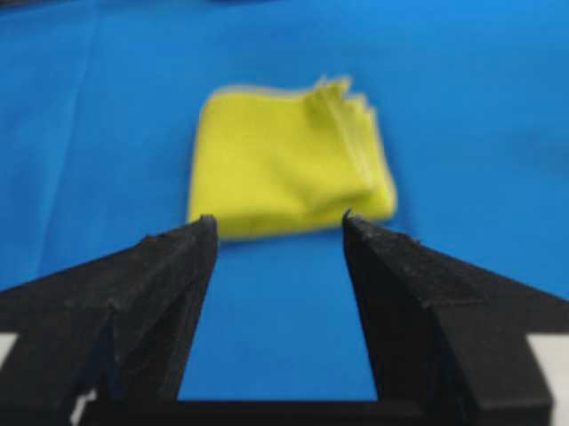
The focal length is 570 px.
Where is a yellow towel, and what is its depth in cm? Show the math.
Location: (284, 160)
Endpoints: (191, 167), (383, 152)
Apparent span = √((383 - 191)² + (167 - 152)²) = 193 px
Physical span ≈ 15.2 cm
Distance = focal length · physical span / apparent span = 570 · 15.2 / 193 = 44.9 cm
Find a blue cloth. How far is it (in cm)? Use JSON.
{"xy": [462, 106], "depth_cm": 47.9}
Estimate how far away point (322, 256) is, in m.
0.401
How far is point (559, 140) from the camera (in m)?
0.442
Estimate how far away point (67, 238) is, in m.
0.436
